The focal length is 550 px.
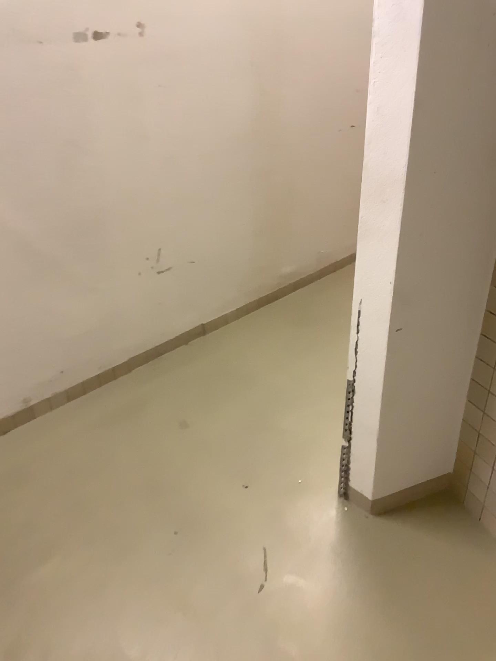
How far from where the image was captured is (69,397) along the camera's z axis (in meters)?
2.31

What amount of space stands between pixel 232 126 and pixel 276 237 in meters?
0.68

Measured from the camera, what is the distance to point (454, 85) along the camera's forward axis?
1.15m

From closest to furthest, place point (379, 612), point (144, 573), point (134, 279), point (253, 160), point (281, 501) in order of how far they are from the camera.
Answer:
point (379, 612)
point (144, 573)
point (281, 501)
point (134, 279)
point (253, 160)

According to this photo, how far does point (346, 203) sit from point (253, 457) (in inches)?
73.4

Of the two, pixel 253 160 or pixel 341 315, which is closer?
pixel 253 160

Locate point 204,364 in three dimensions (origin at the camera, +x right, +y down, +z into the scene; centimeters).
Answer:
(-20, 19, 253)

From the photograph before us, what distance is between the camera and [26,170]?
186 centimetres

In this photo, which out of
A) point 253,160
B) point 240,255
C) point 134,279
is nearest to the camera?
point 134,279

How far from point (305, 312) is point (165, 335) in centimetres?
77

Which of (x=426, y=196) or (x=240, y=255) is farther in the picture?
(x=240, y=255)

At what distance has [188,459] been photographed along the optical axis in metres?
1.99

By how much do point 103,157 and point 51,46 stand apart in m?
0.40

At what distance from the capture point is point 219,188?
2533 millimetres

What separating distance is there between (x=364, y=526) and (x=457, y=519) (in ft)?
0.95

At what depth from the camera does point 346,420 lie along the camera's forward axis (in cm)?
168

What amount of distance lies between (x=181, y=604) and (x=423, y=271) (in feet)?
3.59

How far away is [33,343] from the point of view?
2.12 meters

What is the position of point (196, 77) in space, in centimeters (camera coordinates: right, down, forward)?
(-20, -99, 222)

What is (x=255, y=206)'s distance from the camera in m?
2.74

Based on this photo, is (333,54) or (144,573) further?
(333,54)

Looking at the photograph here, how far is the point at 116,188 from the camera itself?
2.14 metres

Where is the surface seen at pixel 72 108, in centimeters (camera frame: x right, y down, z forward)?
(-60, -74, 190)
